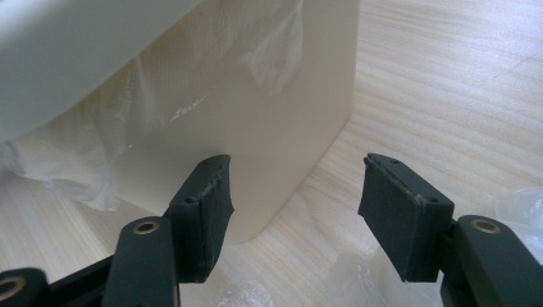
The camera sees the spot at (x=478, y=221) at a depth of 0.067 m.
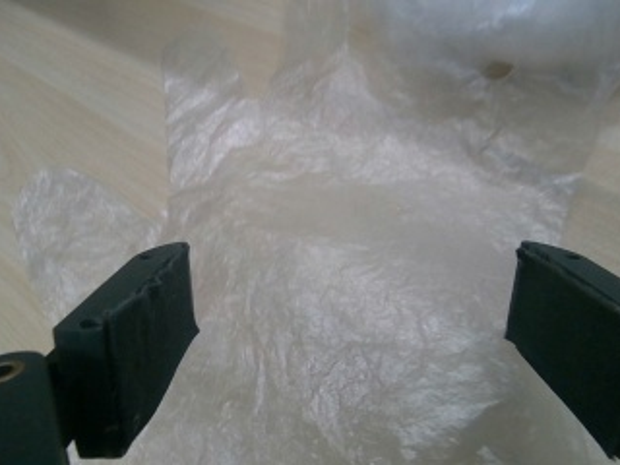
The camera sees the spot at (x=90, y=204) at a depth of 0.172 m.
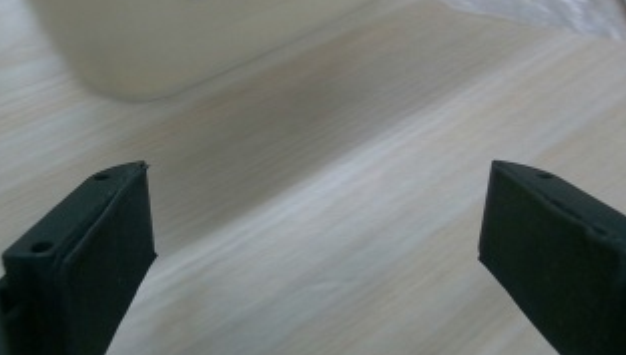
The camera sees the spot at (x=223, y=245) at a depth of 0.132 m.
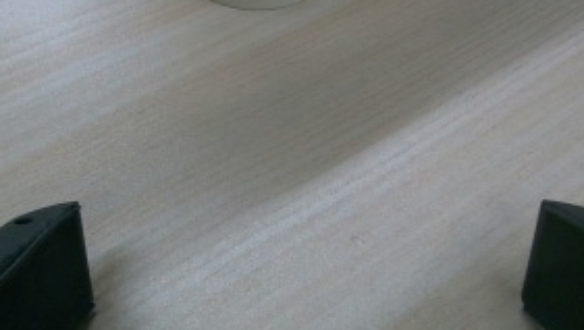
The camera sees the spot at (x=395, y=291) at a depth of 0.100 m.
